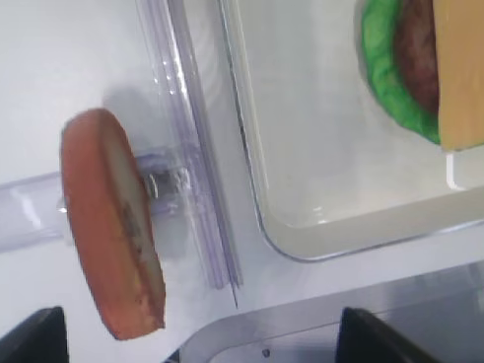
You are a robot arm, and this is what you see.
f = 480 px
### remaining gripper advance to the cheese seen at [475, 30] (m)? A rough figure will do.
0.10 metres

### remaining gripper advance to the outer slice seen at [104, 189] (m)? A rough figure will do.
0.05 metres

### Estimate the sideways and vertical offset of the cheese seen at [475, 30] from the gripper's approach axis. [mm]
right 109 millimetres, up 68 millimetres

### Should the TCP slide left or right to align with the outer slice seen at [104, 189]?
left

